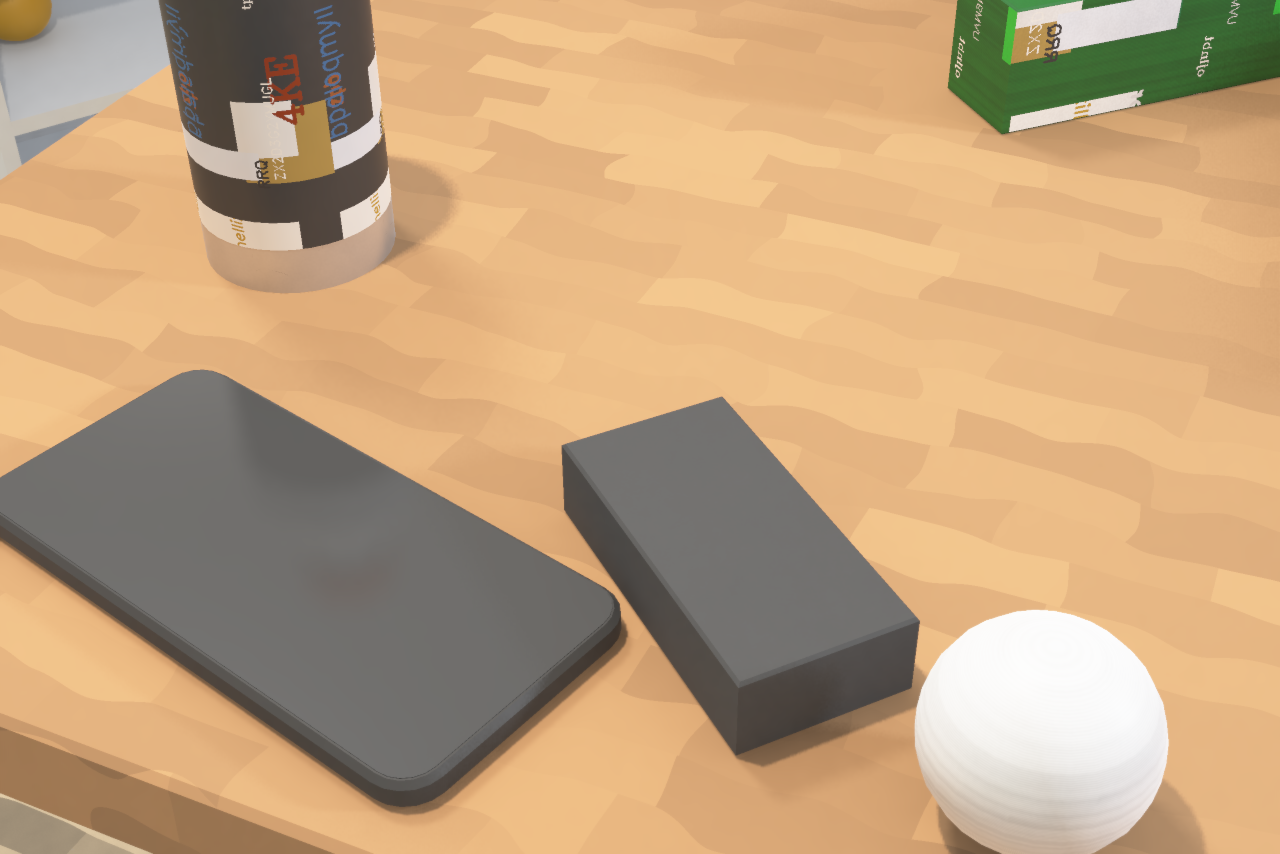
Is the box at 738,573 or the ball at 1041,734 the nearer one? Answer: ball
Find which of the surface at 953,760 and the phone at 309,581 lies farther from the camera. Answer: phone at 309,581
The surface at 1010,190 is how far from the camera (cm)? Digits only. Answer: 56.2
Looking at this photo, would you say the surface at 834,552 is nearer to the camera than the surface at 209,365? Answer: yep
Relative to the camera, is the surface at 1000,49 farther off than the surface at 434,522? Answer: yep
